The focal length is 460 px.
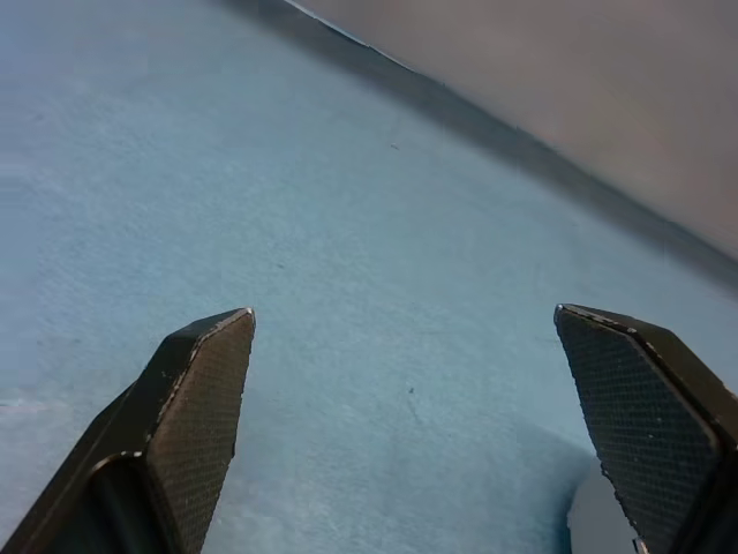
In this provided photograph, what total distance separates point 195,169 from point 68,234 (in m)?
0.07

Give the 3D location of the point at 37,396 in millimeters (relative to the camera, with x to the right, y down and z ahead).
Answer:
(-90, 31, 121)

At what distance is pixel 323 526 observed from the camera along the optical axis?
0.433ft

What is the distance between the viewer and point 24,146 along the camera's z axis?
0.18 metres

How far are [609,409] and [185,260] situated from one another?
15.0cm

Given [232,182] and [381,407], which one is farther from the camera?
[232,182]

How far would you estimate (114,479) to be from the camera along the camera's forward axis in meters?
0.06

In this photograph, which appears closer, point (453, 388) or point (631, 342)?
point (631, 342)

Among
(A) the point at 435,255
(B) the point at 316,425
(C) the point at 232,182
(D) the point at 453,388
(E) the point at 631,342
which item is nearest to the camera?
(E) the point at 631,342

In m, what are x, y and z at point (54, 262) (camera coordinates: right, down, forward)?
(-0.106, -0.006, 0.150)

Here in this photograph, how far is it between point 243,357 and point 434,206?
207mm

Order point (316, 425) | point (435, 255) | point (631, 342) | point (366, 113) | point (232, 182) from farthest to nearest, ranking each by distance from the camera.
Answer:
point (366, 113) → point (435, 255) → point (232, 182) → point (316, 425) → point (631, 342)

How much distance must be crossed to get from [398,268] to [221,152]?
107mm

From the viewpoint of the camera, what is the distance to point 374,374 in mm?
177

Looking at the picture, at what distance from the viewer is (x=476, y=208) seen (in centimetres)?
31.0

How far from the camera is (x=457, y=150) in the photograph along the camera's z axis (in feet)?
1.20

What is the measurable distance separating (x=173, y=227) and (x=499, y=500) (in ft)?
0.53

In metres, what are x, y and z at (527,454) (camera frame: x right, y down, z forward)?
(0.062, 0.069, 0.180)

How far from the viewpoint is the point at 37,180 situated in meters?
0.17

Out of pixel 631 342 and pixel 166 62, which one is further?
pixel 166 62

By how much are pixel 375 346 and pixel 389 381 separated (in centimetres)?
1.6

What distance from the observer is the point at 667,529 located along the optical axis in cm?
6.9

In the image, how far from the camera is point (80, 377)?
129 mm
